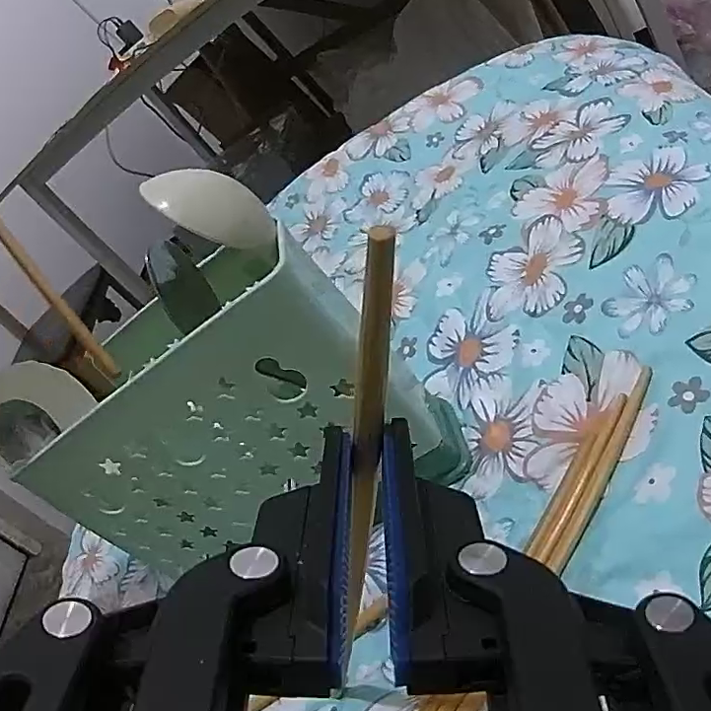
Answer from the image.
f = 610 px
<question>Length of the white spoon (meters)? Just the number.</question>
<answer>0.06</answer>
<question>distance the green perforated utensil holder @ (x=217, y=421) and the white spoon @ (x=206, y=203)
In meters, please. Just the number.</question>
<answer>0.09</answer>
